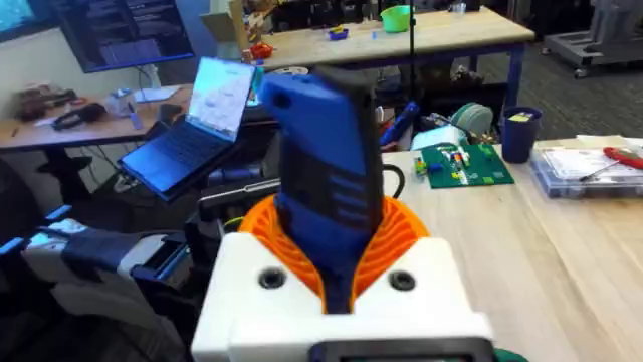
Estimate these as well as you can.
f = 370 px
| camera range to the screwdriver @ 327,191 | 0.5 feet |
| camera range to the spot at 484,25 | 7.4 feet |
| camera range to the spot at 27,264 | 1.4 feet |
| camera range to the spot at 578,68 | 11.0 feet |
| camera range to the spot at 461,15 | 8.3 feet |
| camera range to the spot at 341,25 | 8.7 feet |
| the screwdriver @ 327,191 to the spot at 537,297 dist | 1.6 feet |
| Euclidean distance the spot at 461,15 to the spot at 341,25 | 2.7 feet |
